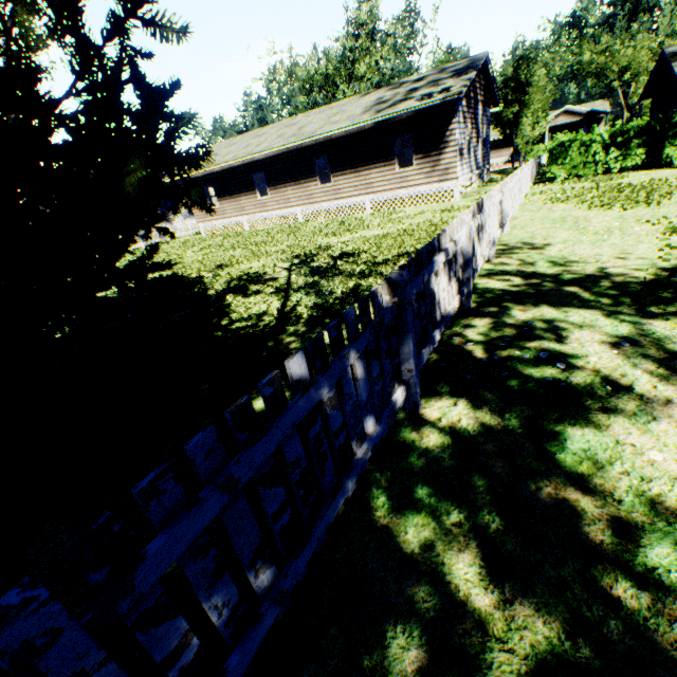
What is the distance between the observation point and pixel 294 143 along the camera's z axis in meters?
18.7

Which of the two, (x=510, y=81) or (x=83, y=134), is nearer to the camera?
(x=83, y=134)

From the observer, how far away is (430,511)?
2400mm

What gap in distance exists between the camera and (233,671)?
1462 millimetres

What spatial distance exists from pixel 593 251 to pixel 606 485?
5.98 meters

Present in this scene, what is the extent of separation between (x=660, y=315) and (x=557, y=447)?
9.32 ft

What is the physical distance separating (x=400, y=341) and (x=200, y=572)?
7.28 ft

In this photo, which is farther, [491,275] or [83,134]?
[491,275]

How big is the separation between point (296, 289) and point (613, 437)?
269 inches

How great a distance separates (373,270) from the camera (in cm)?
845

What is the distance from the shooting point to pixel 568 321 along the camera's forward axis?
14.5 ft

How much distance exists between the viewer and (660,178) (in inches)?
482

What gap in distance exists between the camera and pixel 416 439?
304cm

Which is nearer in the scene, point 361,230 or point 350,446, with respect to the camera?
point 350,446

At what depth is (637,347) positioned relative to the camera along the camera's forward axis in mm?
3637

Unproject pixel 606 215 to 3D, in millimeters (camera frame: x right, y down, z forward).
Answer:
(7080, -3254, 8938)

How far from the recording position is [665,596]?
5.71 feet

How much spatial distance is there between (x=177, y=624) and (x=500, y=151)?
77.0 meters

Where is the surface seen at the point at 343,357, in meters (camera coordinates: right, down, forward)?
(0.03, 0.11, 2.09)

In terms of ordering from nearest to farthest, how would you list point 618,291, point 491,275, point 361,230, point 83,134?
point 83,134, point 618,291, point 491,275, point 361,230

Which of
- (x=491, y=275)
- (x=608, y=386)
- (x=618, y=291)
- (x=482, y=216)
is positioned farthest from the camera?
(x=491, y=275)

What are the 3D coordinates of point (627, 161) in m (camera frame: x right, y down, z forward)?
(12.45, -7.62, 14.56)

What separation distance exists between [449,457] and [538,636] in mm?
1216
